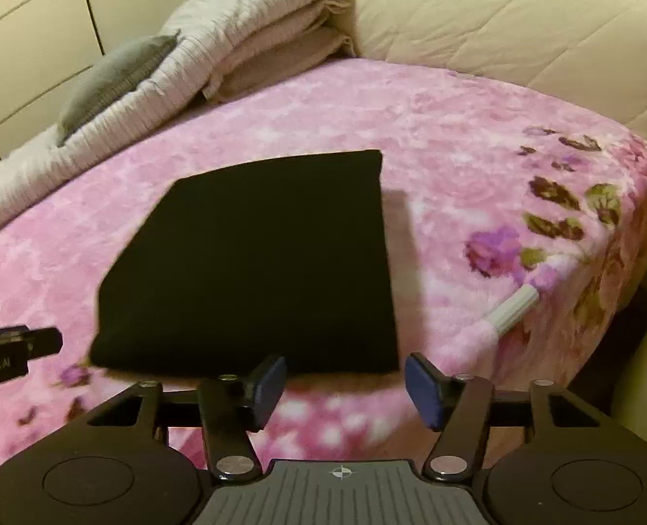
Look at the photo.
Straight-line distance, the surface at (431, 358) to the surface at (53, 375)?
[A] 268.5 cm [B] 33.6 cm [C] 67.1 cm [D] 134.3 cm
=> [B]
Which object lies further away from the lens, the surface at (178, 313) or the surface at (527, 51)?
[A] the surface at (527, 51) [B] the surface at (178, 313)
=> [A]
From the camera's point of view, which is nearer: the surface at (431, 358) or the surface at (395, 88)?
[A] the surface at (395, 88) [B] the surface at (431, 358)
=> [B]
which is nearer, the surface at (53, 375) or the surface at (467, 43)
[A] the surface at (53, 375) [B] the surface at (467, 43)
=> [A]
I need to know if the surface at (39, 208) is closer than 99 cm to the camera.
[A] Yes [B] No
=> [A]
